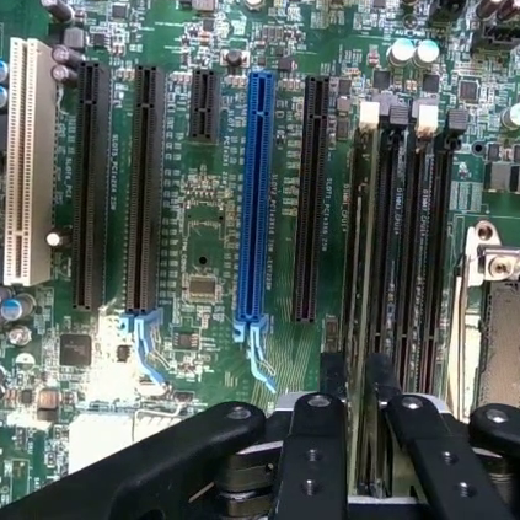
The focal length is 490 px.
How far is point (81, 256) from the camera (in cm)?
17.3
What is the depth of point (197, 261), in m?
0.183
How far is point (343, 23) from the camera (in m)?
0.180
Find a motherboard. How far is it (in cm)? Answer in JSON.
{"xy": [241, 172], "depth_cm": 18.2}
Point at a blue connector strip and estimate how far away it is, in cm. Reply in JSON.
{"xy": [250, 323], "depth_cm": 17.6}
